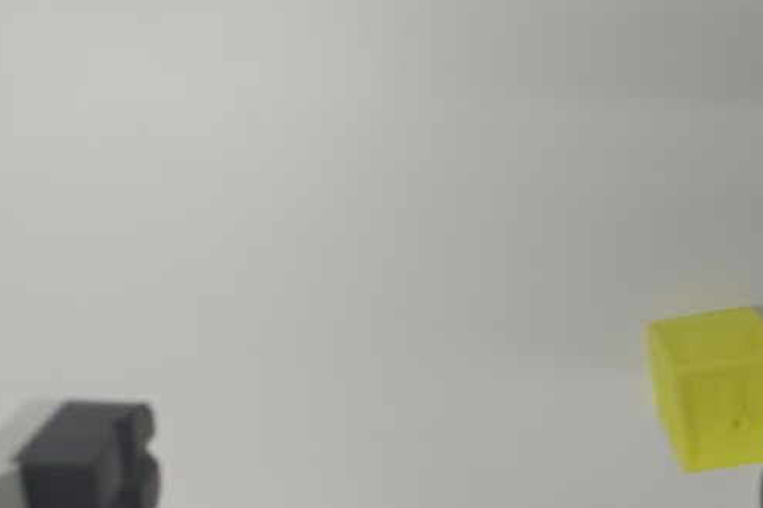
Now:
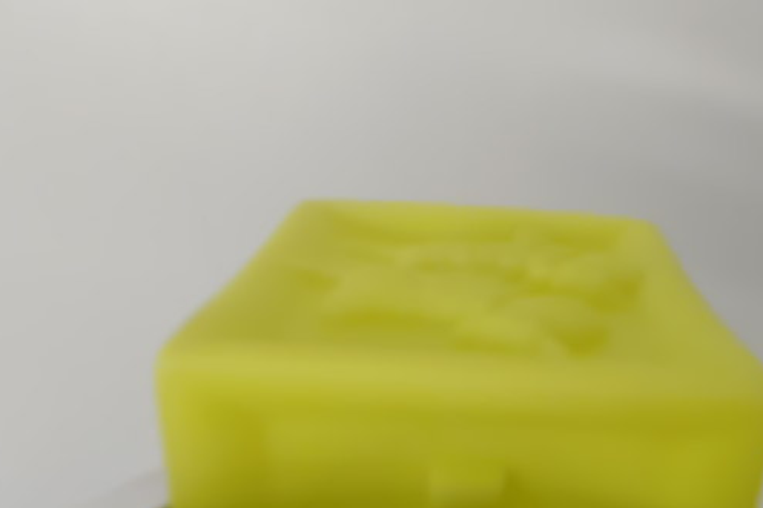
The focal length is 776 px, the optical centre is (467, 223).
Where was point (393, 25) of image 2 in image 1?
[627, 290]
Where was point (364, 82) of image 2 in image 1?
[610, 340]
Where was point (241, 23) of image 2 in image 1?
[496, 320]
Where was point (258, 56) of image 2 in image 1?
[515, 341]
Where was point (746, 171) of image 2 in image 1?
out of view
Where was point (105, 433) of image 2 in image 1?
out of view
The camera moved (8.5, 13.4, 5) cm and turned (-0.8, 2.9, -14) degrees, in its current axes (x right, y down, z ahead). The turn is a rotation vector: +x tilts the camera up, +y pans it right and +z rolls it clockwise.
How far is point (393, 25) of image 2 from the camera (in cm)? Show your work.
In image 1: (627, 290)
Lens distortion: small
Without the rotation = (627, 290) rotated by (0.8, -2.9, 14) degrees = (567, 310)
Disparity in y = 310 - 25 = 285 px
Pixels from centre = 310 - 223 = 87 px
Depth = (focal length * move down - pixels from centre * move ahead) / disparity = (776 * 13.4 - 87 * 5) / 285 = (10398.4 - 435) / 285 = 9963.4 / 285 = 35.0 cm
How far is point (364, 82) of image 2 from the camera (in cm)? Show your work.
In image 1: (610, 340)
Lens distortion: small
Without the rotation = (610, 340) rotated by (0.8, -2.9, 14) degrees = (539, 354)
Disparity in y = 354 - 82 = 272 px
Pixels from centre = 354 - 223 = 131 px
Depth = (focal length * move down - pixels from centre * move ahead) / disparity = (776 * 13.4 - 131 * 5) / 272 = (10398.4 - 655) / 272 = 9743.4 / 272 = 35.8 cm
